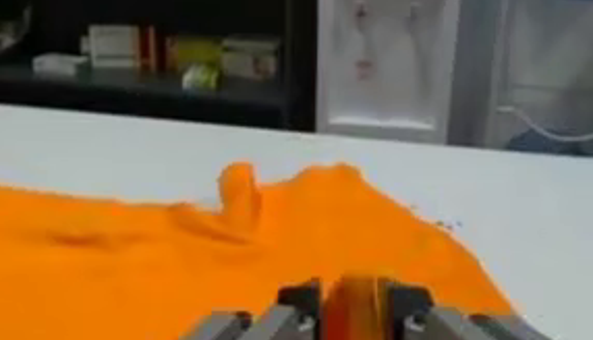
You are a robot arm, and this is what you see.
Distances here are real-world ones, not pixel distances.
How far is the spot at (x=504, y=59) from the spot at (x=264, y=272)? Tell me briefly.
Answer:
132.5 cm
Tell me: the spot at (x=264, y=272) or the spot at (x=322, y=59), which is nearer the camera? Tell me briefly.
Answer:
The spot at (x=264, y=272), I think.
How much distance separates the camera from the spot at (x=227, y=307)? Tell me briefly.
Answer:
Somewhere near 39.6 cm.
Is the spot at (x=504, y=59) more remote from the camera than the spot at (x=212, y=139)?
Answer:
yep
which of the spot at (x=469, y=133) and the spot at (x=258, y=200) does the camera see from farther away
Tell me briefly.
Answer:
Farther: the spot at (x=469, y=133)
Distance, the spot at (x=258, y=200) to the spot at (x=469, y=133)? Tell me briefly.
Answer:
Around 143.6 cm, point to point.
Estimate the real-world distance between the spot at (x=227, y=307) and the spot at (x=212, y=139). Answer in a sentence.
Answer:
I'd say 24.1 cm.
